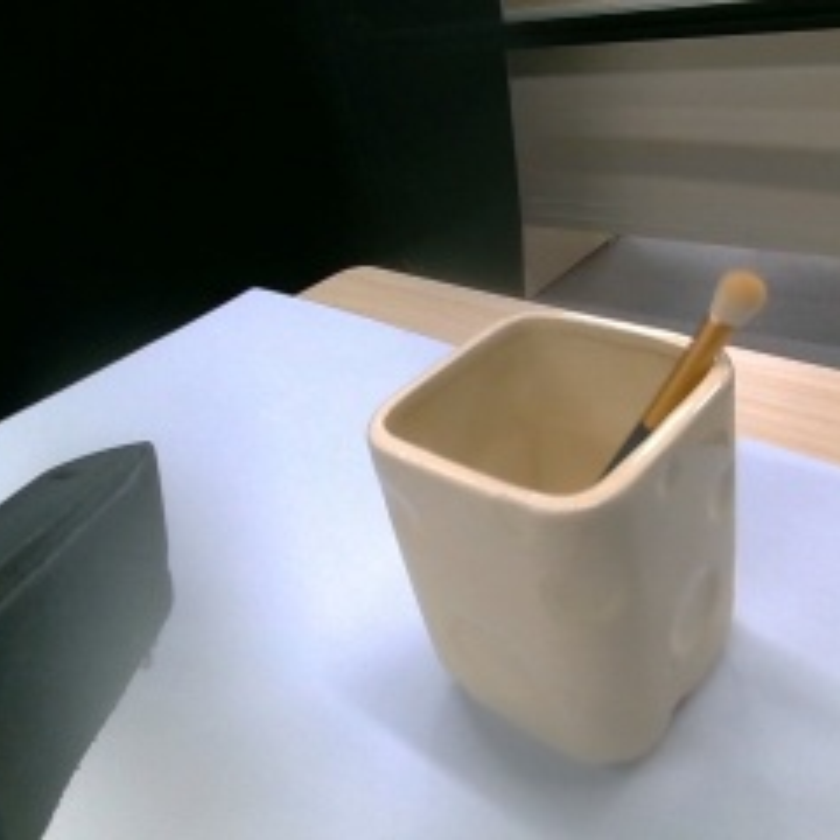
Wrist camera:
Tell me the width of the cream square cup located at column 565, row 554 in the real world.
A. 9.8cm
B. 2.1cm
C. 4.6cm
A.
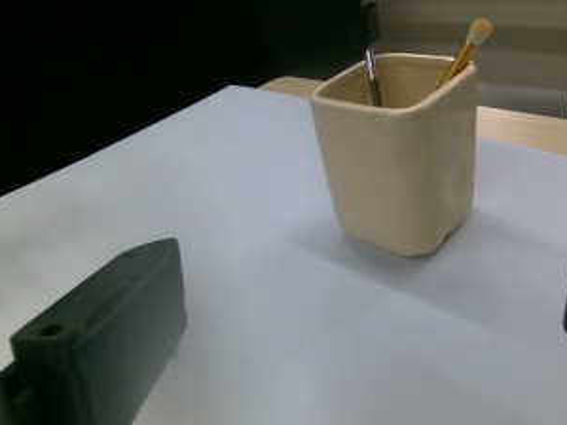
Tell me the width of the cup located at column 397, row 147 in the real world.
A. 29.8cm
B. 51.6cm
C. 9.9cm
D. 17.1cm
C.
